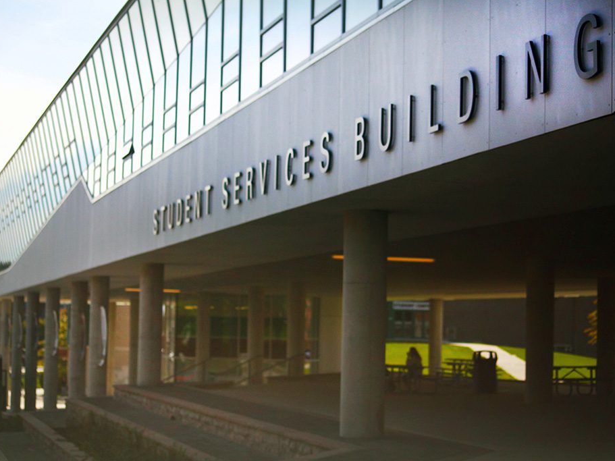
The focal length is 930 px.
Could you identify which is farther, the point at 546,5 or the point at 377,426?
the point at 377,426

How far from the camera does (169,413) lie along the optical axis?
21.8 metres

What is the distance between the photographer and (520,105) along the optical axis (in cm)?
891

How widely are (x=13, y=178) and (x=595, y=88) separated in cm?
5004

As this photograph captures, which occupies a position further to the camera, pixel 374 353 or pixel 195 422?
pixel 195 422

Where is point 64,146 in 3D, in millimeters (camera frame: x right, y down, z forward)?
(-10172, -3503, 38732)

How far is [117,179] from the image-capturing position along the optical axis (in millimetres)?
27530

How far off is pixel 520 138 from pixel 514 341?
70050mm

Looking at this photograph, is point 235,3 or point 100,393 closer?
point 235,3

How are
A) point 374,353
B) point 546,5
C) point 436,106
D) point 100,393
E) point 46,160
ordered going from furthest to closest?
point 46,160 → point 100,393 → point 374,353 → point 436,106 → point 546,5

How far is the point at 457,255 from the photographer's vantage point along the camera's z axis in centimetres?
2324

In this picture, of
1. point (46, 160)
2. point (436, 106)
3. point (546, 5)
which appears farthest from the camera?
point (46, 160)

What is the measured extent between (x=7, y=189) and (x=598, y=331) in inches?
1543

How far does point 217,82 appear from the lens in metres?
18.7

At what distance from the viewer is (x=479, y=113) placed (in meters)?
9.59

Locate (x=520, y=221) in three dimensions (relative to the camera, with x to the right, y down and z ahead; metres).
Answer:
(3.80, -0.16, 16.65)

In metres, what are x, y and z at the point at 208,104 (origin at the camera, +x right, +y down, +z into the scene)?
(-2.04, -2.60, 19.18)

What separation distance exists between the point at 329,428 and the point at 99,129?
733 inches

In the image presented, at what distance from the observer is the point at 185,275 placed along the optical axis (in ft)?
111

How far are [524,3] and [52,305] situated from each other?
37.6 m

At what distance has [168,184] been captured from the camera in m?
21.5

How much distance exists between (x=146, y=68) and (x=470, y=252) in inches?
387

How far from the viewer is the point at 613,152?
9.54m
